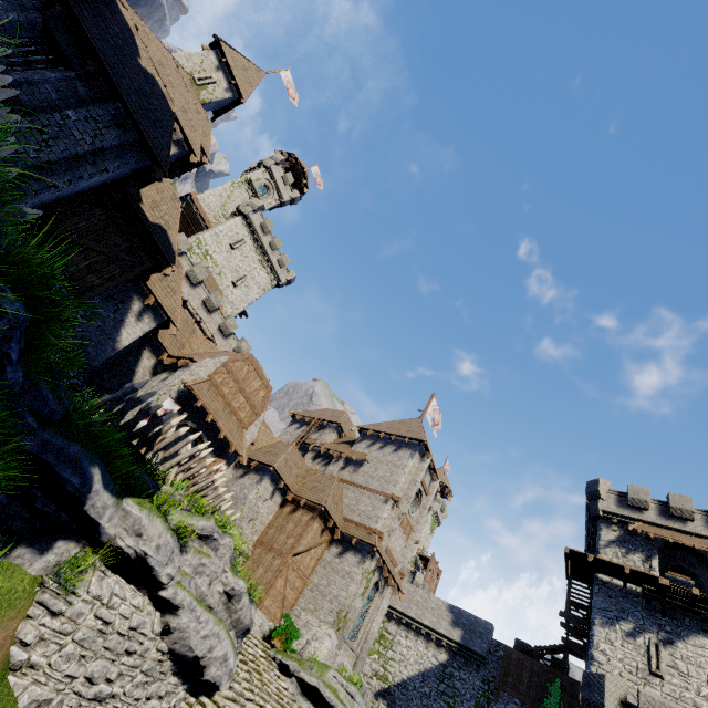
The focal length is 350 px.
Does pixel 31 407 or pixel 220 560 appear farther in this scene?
pixel 220 560

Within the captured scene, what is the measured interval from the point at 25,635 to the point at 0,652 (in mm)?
435

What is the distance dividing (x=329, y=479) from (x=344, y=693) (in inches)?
471

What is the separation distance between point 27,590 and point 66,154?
417 inches

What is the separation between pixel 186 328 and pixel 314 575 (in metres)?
18.3

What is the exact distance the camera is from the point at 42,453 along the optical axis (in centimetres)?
652

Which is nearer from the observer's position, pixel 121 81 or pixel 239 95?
pixel 121 81

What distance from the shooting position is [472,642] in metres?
30.6

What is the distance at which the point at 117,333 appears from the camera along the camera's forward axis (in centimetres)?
1623

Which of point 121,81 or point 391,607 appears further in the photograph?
point 391,607

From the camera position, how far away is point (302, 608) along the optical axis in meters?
21.9

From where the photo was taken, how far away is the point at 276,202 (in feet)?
171

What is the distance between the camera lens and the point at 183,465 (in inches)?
531

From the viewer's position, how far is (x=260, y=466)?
24.7 meters

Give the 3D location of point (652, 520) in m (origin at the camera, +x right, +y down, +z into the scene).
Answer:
(22.50, 12.57, 26.72)

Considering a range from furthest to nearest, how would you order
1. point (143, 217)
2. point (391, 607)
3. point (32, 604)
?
point (391, 607)
point (143, 217)
point (32, 604)

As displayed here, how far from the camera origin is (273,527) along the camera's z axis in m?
23.7

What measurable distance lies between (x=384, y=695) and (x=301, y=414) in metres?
25.1

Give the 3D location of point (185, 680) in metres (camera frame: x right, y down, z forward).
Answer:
(-5.35, 10.36, 11.22)

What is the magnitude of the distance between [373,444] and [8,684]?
83.9 ft

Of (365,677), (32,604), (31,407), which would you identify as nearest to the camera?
(31,407)

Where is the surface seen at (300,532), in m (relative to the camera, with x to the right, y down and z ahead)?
(-3.44, 11.44, 22.67)

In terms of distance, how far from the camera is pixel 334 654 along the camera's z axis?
66.1 ft
